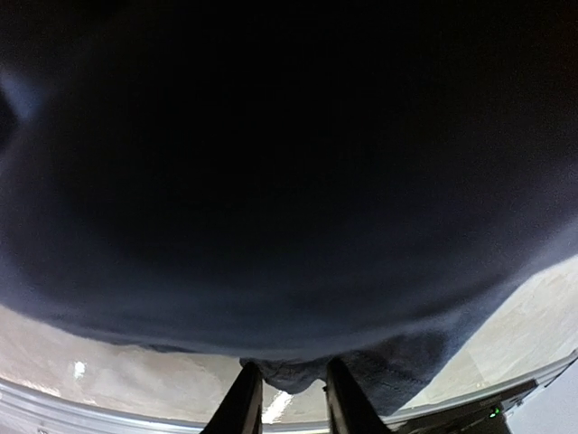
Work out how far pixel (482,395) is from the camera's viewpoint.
0.215 meters
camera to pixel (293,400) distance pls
0.139 meters
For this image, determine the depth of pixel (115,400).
0.126 meters
